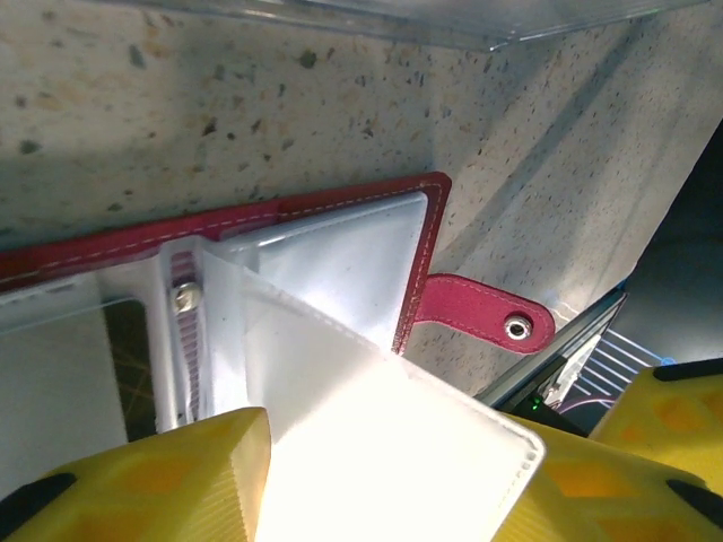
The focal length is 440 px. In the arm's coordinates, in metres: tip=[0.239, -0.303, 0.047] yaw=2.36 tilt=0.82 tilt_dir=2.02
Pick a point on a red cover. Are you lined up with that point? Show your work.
Red cover: at (28, 265)
Where the gripper would land if lowered straight down: (266, 337)
Offset right in the picture: about -0.034 m
Offset up in the picture: about 0.046 m
Picture right, in the arm's axes = (cos(yaw), sin(yaw)) = (cos(2.36), sin(2.36)) = (-0.710, 0.704)
Picture up, in the arm's axes = (-sin(yaw), cos(yaw)) = (-0.704, -0.710)
Move = offset right * picture right + offset up * picture up = -0.034 * (-0.710, 0.704) + 0.046 * (-0.704, -0.710) = (-0.008, -0.057) m
Goal = tip + move = (0.239, -0.303) + (-0.008, -0.057) = (0.231, -0.360) m
Length of the move = sqrt((-0.008)^2 + (-0.057)^2) = 0.058 m
Lined up (within 0.02 m)? 0.058 >= 0.02, so no
